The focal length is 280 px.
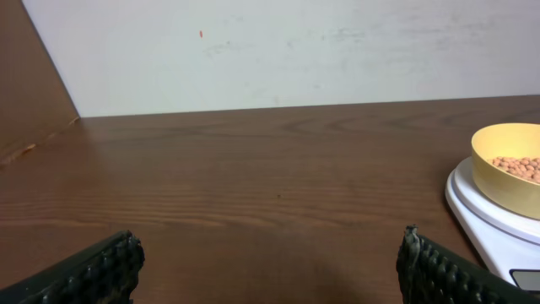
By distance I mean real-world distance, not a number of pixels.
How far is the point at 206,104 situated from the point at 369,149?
379 millimetres

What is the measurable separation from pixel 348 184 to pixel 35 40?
684 mm

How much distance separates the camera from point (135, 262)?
3.83 inches

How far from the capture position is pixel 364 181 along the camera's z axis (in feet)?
1.23

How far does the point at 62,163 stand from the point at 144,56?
10.50 inches

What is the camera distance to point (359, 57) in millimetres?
555

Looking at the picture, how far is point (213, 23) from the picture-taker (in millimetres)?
542

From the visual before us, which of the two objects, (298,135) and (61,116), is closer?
(298,135)

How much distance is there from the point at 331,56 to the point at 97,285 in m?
0.56

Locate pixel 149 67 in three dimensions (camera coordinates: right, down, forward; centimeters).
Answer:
(-26.5, -18.5, 59.8)

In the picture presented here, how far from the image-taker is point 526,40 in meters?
0.52

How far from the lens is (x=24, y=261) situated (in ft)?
1.02

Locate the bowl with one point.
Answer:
[510,169]

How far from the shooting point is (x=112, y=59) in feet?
1.94

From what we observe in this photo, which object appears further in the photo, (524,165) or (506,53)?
(506,53)

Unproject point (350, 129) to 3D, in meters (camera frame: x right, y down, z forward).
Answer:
(0.147, -0.042, 0.503)

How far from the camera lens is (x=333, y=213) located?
33.0 centimetres

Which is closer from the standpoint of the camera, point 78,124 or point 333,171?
point 333,171
